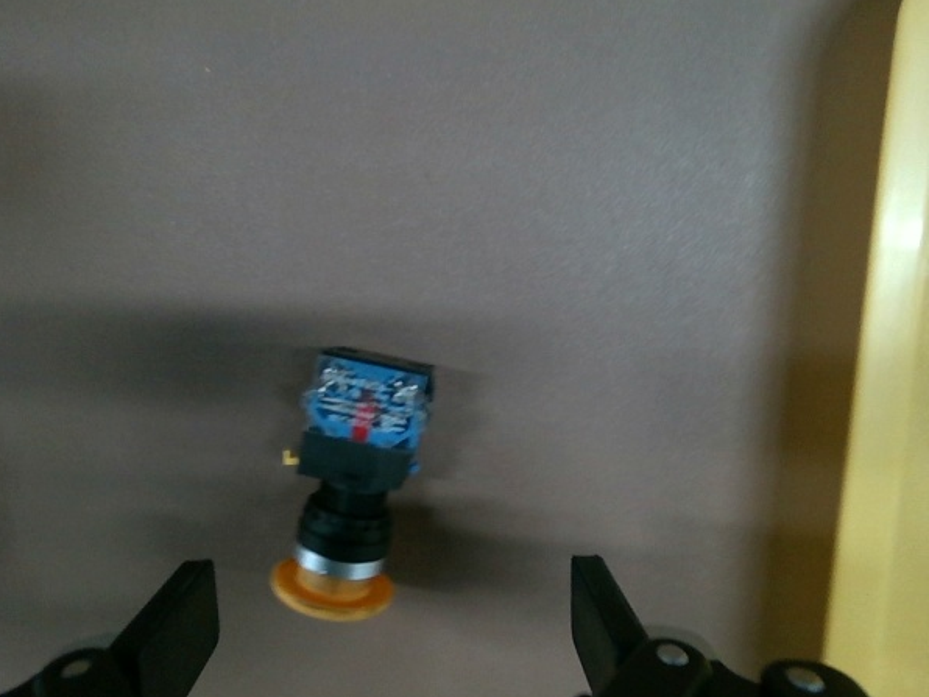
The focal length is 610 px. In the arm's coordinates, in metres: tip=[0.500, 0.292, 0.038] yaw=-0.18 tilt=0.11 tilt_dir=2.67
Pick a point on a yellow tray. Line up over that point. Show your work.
Yellow tray: at (878, 610)
Spot straight below the gripper: (415, 510)
Error right in the picture: about 0.134 m
Error up in the picture: about -0.016 m
Picture right, in the arm's axes = (cos(yaw), sin(yaw)) = (cos(-0.18), sin(-0.18)) = (0.984, -0.179)
Picture up, in the arm's axes = (-sin(yaw), cos(yaw)) = (0.179, 0.984)
Move = error right * picture right + error up * picture up = 0.134 * (0.984, -0.179) + (-0.016) * (0.179, 0.984) = (0.129, -0.040) m
Target = tip + move = (0.500, 0.292) + (0.129, -0.040) = (0.629, 0.252) m
Length of the move = sqrt(0.129^2 + (-0.040)^2) = 0.135 m
Lined up to begin with (within 0.02 m)? 0.135 >= 0.02, so no
